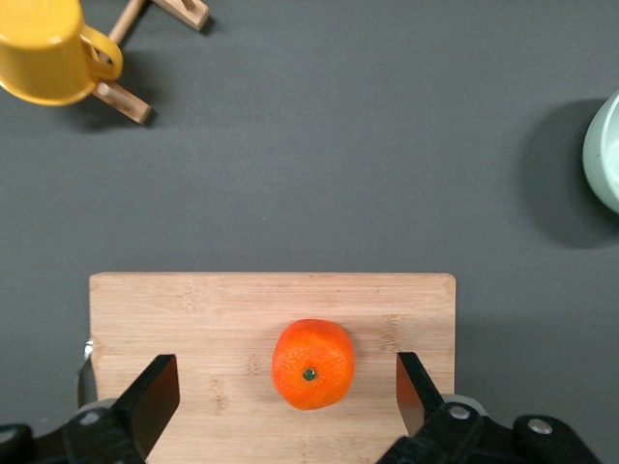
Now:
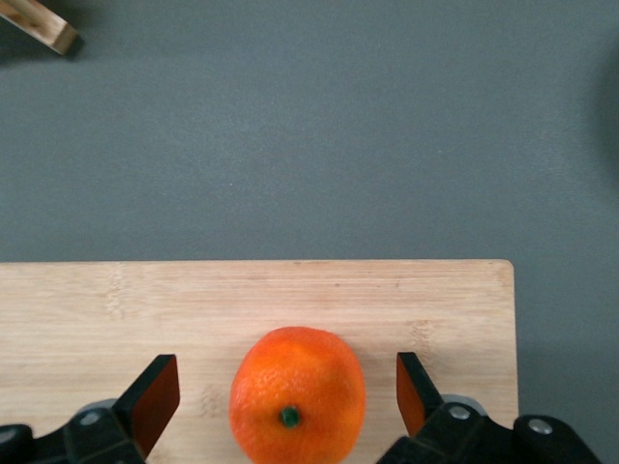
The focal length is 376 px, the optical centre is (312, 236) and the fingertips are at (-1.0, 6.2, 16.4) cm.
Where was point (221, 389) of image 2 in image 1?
[260, 357]
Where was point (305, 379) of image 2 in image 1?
[318, 353]
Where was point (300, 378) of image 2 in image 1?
[315, 353]
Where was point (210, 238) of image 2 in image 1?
[250, 256]
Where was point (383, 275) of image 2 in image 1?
[368, 285]
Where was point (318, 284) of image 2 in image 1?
[325, 290]
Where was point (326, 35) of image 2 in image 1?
[331, 110]
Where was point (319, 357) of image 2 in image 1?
[327, 340]
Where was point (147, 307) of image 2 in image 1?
[210, 304]
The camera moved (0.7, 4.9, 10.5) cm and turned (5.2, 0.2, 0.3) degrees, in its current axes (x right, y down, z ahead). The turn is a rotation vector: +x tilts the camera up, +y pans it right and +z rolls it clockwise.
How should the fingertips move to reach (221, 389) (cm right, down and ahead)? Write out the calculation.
Match in image 1: (260, 357)
Lens distortion: small
Corrected for the turn = (260, 357) rotated by (-5.2, -0.2, -0.3) degrees = (258, 396)
Parallax in x = 258 - 221 = 37 px
Pixels from centre = 258 - 312 = -54 px
Depth = (focal length · move right - pixels from centre · move ahead) / parallax = (376 · 0.7 - (-54) · 10.5) / 37 = (263.2 - (-567)) / 37 = 830.2 / 37 = 22.4 cm
Right of the camera = (x - centre x) · depth / focal length = (221 - 312) · 22.4 / 376 = -5.4 cm
Down from the camera = (y - centre y) · depth / focal length = (389 - 236) · 22.4 / 376 = 9.1 cm
Offset = (right, down, depth) - fingertips = (-5.4, 9.1, 22.4) - (-1.0, 6.2, 16.4) = (-4.4, 2.9, 6.0) cm
If I closed now, would that point be between the fingertips? no
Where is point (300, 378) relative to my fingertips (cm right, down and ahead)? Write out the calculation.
Match in image 1: (315, 353)
Lens distortion: small
Corrected for the turn = (315, 353) rotated by (-5.2, -0.2, -0.3) degrees = (314, 392)
Parallax in x = 314 - 300 = 14 px
Pixels from centre = 314 - 312 = 2 px
Depth = (focal length · move right - pixels from centre · move ahead) / parallax = (376 · 0.7 - 2 · 10.5) / 14 = (263.2 - 21) / 14 = 242.2 / 14 = 17.3 cm
Right of the camera = (x - centre x) · depth / focal length = (300 - 312) · 17.3 / 376 = -0.6 cm
Down from the camera = (y - centre y) · depth / focal length = (378 - 236) · 17.3 / 376 = 6.5 cm
Offset = (right, down, depth) - fingertips = (-0.6, 6.5, 17.3) - (-1.0, 6.2, 16.4) = (0.4, 0.3, 0.9) cm
If I closed now, would that point be between the fingertips? maybe
